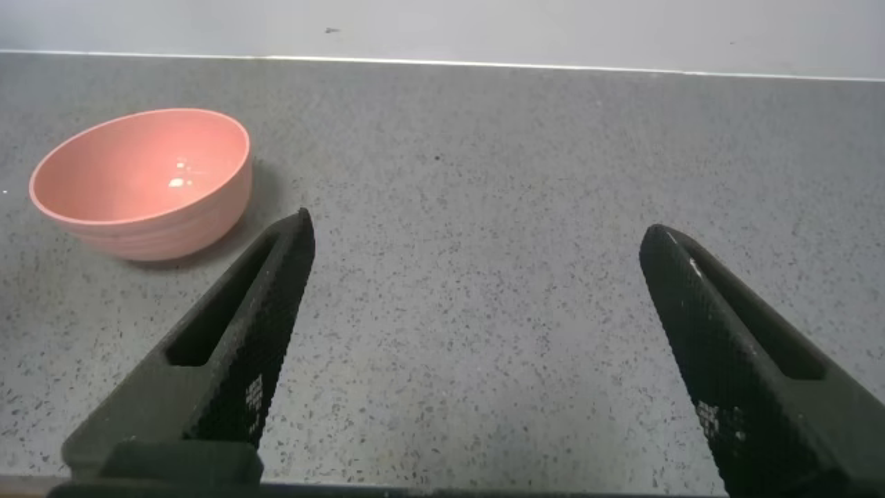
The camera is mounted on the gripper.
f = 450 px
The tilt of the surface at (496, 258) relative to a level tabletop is 0 deg.
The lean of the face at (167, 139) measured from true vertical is 25 deg.
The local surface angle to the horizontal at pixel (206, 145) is 63 deg.
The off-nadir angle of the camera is 45 deg.
